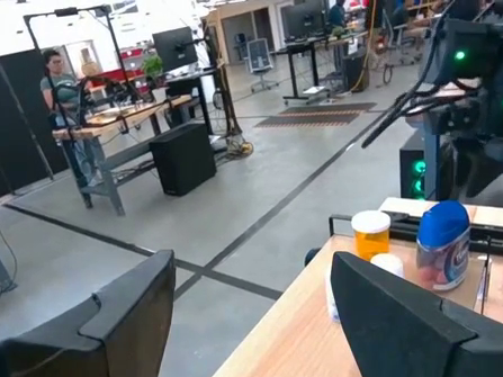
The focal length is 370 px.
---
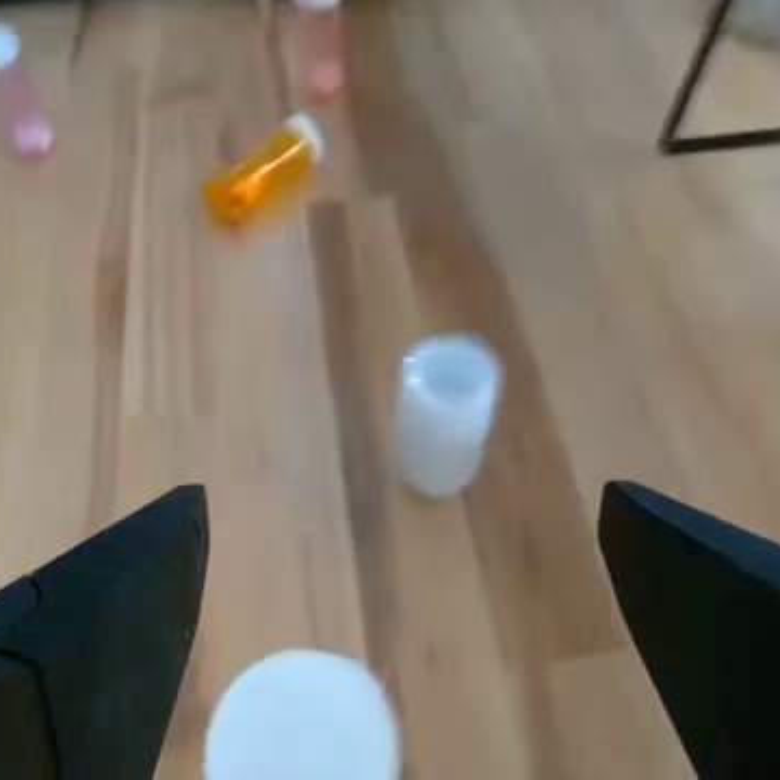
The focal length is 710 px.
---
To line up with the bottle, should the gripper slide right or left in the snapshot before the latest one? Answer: right
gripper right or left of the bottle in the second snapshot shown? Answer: right
